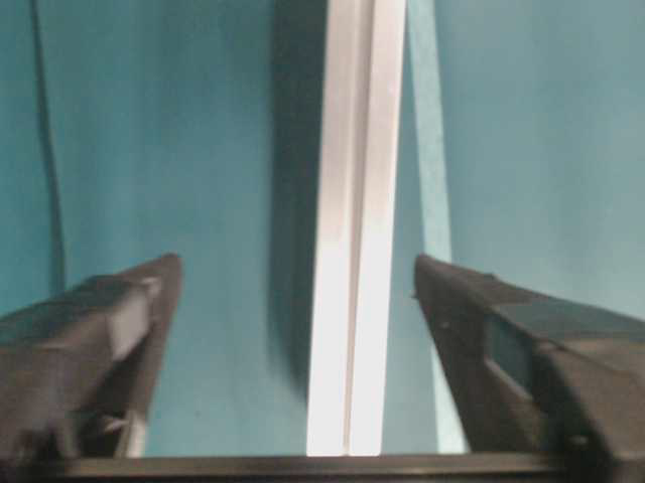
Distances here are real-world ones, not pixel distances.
* **line length the spot at (52, 24) to the spot at (370, 32):** 17.6cm
* **the spot at (126, 148) observed depth:** 32.6cm
* **distance camera to the spot at (255, 276):** 32.2cm
* **camera range to the spot at (329, 435):** 26.6cm
* **depth to the spot at (52, 24):** 32.8cm
* **estimated 3D distance, the spot at (329, 435) to the spot at (126, 148):** 17.4cm
* **the spot at (504, 417) z distance from camera:** 11.6cm
